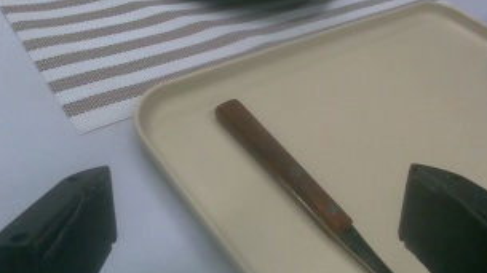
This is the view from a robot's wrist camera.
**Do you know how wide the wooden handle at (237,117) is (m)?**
0.014 m

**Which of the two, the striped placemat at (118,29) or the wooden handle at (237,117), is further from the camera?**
the striped placemat

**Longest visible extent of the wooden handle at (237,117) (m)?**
0.098 m

